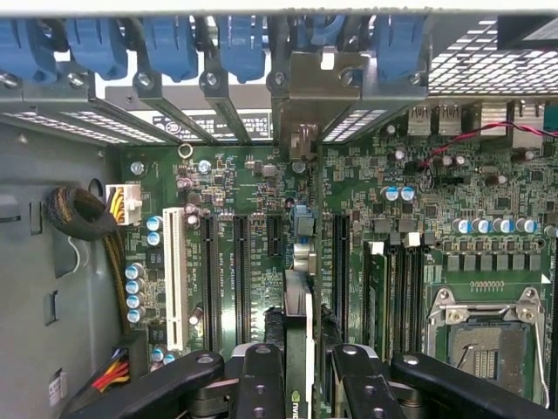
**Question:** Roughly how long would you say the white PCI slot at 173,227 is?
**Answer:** 8.5 cm.

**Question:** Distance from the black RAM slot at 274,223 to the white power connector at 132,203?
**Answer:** 8.3 cm.

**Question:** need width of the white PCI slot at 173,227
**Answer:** 1.3 cm.

